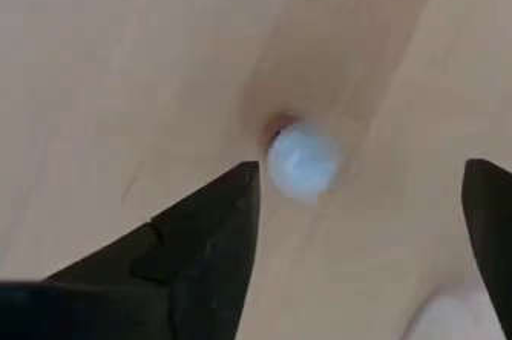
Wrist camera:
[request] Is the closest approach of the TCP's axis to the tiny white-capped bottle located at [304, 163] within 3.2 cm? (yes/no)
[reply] Yes.
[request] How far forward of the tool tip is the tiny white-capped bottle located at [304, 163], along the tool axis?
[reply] 2.6 cm.
